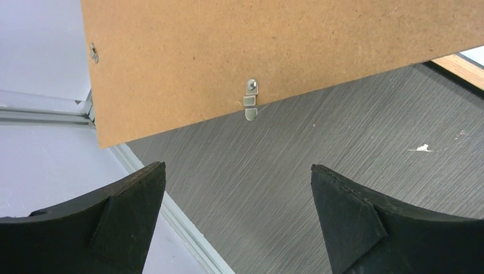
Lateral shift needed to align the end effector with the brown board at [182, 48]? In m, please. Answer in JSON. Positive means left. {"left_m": 0.04}
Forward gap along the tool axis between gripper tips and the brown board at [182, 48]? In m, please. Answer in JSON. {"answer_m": 0.07}
